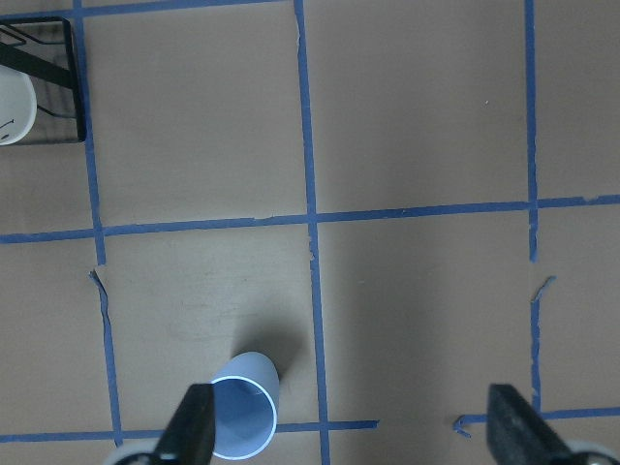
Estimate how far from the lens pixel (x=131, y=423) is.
I'd estimate 51.8cm.
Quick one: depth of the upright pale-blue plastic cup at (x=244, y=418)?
47.9cm, roughly.
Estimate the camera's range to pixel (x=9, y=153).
Somewhere near 49.5cm.
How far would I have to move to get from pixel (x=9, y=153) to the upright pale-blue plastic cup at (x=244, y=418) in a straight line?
It comes to 38.9cm.
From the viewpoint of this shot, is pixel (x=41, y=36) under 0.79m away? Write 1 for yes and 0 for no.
1
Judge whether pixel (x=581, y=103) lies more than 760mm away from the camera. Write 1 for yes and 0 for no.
0
